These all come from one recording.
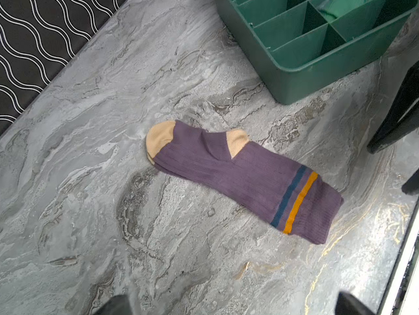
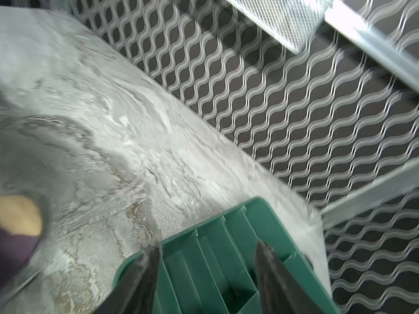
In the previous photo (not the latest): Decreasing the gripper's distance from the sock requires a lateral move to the right.
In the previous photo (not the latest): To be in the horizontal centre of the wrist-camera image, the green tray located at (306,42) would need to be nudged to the left.
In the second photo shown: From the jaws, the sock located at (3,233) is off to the left as seen in the photo.
